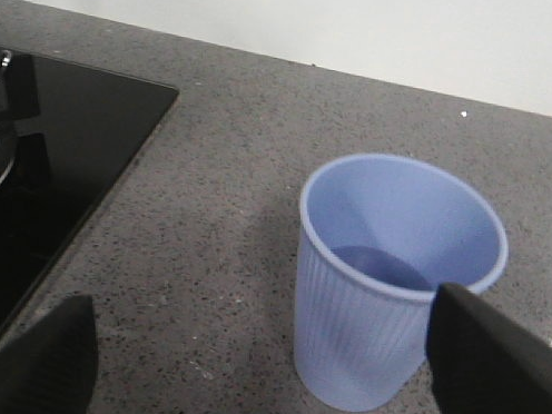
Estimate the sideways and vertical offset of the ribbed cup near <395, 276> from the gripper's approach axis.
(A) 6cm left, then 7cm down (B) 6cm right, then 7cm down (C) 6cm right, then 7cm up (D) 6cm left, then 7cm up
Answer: B
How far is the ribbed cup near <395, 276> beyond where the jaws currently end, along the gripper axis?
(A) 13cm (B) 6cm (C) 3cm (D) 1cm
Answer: A
